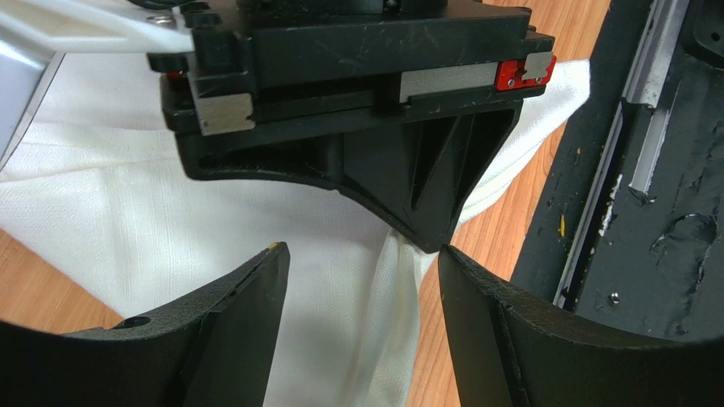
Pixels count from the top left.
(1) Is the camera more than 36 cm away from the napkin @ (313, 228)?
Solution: Nope.
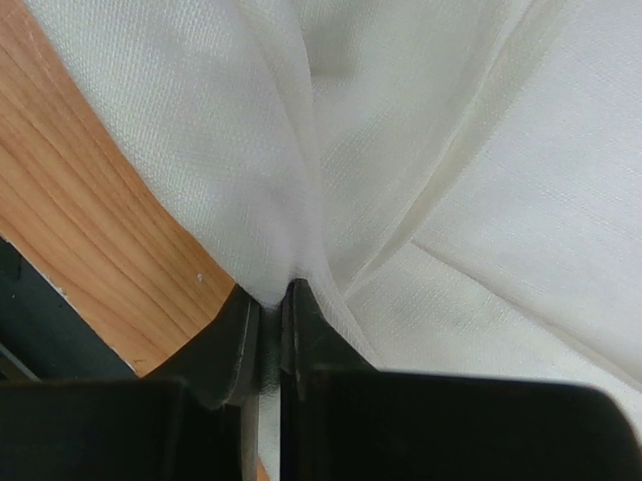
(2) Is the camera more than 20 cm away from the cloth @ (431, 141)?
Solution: Nope.
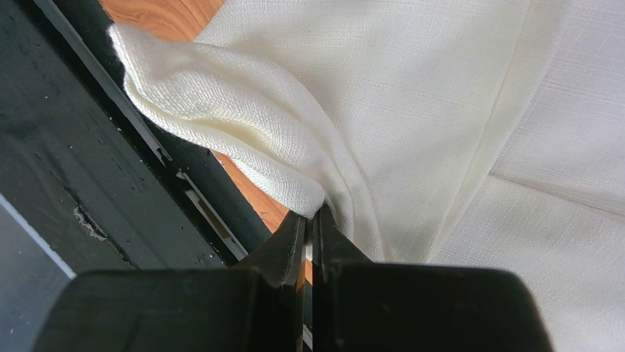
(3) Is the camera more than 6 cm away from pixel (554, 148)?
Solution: Yep.
